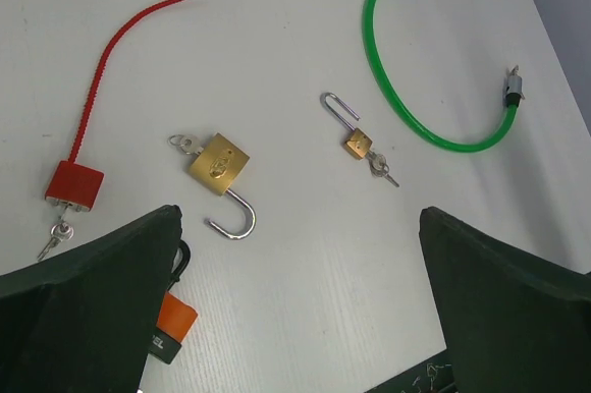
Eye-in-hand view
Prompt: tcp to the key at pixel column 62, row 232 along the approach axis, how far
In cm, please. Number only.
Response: 7.4

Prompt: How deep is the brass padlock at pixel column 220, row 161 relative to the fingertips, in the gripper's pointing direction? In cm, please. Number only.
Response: 15.5

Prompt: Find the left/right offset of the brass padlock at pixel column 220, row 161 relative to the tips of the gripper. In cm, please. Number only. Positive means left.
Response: 7.6

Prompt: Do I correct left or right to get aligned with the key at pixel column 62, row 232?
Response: left

